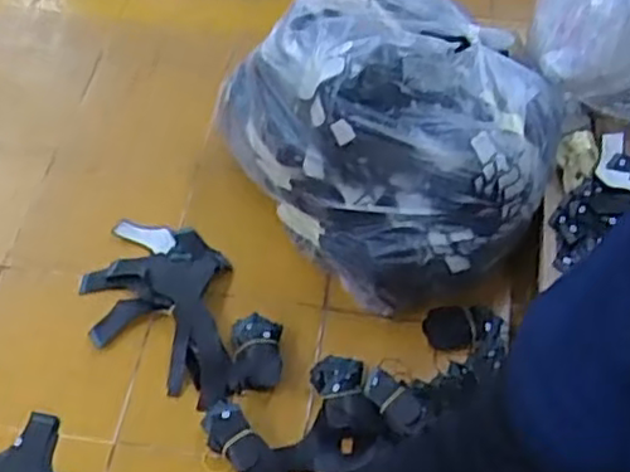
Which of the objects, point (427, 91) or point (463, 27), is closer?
point (427, 91)

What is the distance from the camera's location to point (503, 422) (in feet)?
1.192

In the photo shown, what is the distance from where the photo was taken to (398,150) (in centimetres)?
82.7

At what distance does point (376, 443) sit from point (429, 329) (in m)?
0.150

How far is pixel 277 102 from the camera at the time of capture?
2.905 ft

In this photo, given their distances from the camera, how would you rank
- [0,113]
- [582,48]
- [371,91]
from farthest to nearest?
[0,113], [582,48], [371,91]

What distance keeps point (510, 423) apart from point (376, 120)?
0.504m

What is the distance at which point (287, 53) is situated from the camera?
900mm

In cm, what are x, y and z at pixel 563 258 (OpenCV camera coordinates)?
(27.1, 2.5, 86.8)

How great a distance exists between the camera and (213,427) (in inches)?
33.15

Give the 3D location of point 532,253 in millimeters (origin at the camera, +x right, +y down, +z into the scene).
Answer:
(255, 21, 938)

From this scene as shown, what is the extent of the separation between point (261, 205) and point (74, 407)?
0.327 metres

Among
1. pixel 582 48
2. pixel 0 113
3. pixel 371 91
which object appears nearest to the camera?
pixel 371 91

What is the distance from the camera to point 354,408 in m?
0.852

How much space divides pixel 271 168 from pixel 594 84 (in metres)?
0.390

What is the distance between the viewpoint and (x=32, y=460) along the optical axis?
0.831 metres

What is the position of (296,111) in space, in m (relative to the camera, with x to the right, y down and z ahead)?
(-0.019, -0.133, 0.855)

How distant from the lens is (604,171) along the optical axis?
90.3cm

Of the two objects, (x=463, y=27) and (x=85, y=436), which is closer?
(x=85, y=436)

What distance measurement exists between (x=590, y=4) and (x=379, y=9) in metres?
0.238

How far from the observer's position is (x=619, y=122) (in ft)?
3.153

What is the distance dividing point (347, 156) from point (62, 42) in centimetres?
72.5
